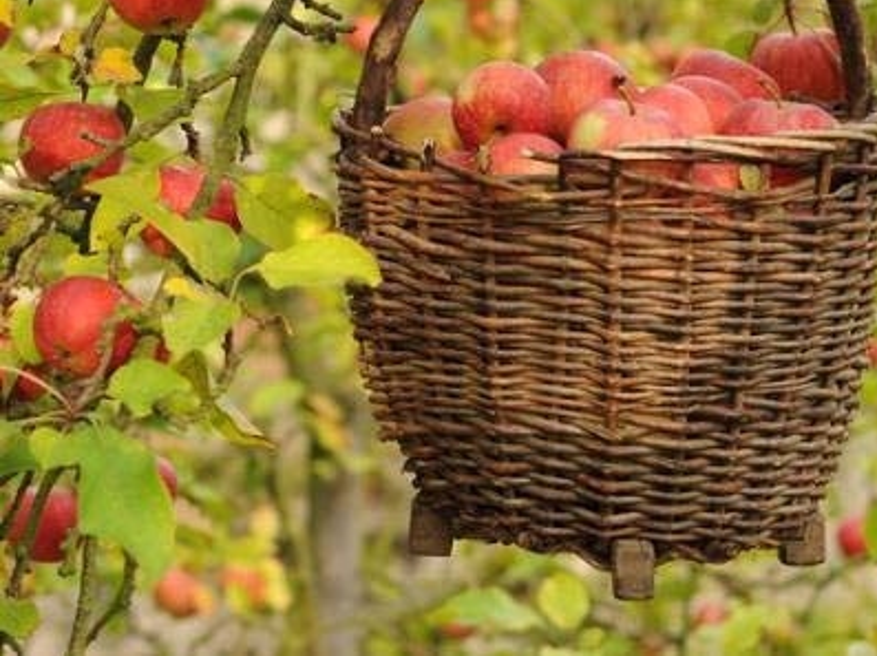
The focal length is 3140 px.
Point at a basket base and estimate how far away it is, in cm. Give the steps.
Location: (621, 553)
Opposite edges: (409, 540), (825, 557)
Apparent span = √((825 − 409)² + (557 − 540)²) = 416 px
Real span ≈ 27.2 cm
Distance = focal length × real span ÷ apparent span = 3140 × 27.2 ÷ 416 = 205.3 cm
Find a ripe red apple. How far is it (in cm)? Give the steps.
Location: (776, 124)
Opposite edges: (727, 120), (836, 127)
Apparent span = √((836 − 727)² + (127 − 120)²) = 109 px
Real span ≈ 6.8 cm
Distance = focal length × real span ÷ apparent span = 3140 × 6.8 ÷ 109 = 195.9 cm
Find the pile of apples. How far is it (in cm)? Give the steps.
Location: (626, 111)
Opposite edges: (383, 129), (842, 89)
Apparent span = √((842 − 383)² + (129 − 89)²) = 461 px
Real span ≈ 29.6 cm
Distance = focal length × real span ÷ apparent span = 3140 × 29.6 ÷ 461 = 201.6 cm
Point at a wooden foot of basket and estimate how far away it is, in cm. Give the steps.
Location: (429, 531)
Opposite edges: (416, 498), (438, 555)
Apparent span = √((438 − 416)² + (555 − 498)²) = 61 px
Real span ≈ 4.0 cm
Distance = focal length × real span ÷ apparent span = 3140 × 4.0 ÷ 61 = 205.9 cm
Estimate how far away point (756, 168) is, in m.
1.920
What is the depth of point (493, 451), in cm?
196.7
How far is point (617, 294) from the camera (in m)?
1.895
